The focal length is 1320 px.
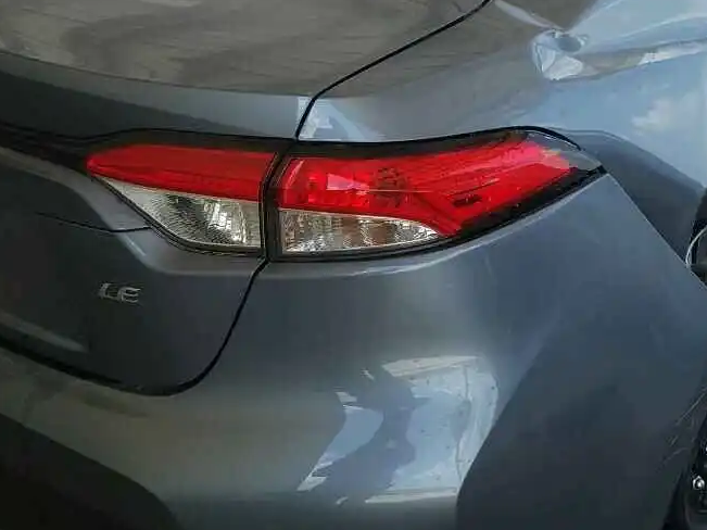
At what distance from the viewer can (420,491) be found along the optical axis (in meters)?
1.65

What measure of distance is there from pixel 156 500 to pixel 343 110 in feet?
1.74

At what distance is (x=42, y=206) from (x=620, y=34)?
2.77 ft

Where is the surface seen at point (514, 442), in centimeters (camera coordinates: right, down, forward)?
(21, 23, 171)

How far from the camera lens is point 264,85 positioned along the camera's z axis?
161 centimetres

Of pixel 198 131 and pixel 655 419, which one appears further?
pixel 655 419

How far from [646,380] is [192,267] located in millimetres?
673

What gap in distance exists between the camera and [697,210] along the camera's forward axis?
201 centimetres

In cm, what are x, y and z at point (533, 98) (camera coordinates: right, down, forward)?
(24, -22, 175)

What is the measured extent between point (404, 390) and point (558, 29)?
0.56m

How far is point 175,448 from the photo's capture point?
1675 millimetres

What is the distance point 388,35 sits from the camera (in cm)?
173

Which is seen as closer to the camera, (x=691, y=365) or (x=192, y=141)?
(x=192, y=141)

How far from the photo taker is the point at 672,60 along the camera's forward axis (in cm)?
195

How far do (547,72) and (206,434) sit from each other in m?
0.66

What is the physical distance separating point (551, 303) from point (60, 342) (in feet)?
2.12

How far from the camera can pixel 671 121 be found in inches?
76.4

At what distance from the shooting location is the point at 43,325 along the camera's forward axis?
5.87 ft

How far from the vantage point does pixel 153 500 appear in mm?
1672

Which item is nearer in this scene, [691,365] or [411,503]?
[411,503]

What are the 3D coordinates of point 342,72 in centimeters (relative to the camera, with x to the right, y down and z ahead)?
(-1, -24, 164)
